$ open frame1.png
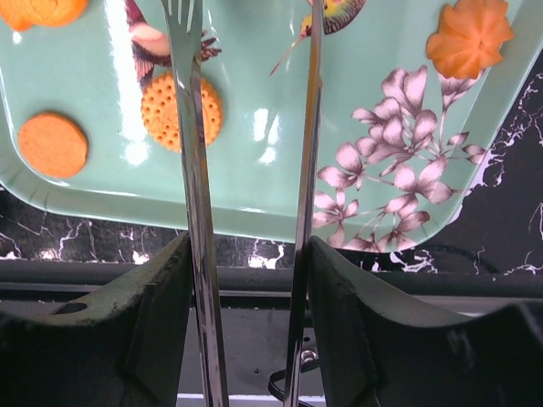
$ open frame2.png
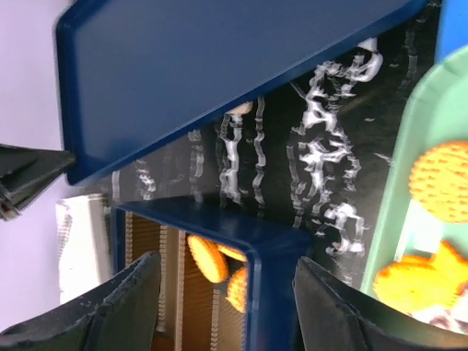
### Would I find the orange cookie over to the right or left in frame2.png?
Right

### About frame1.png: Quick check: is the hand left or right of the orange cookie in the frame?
Right

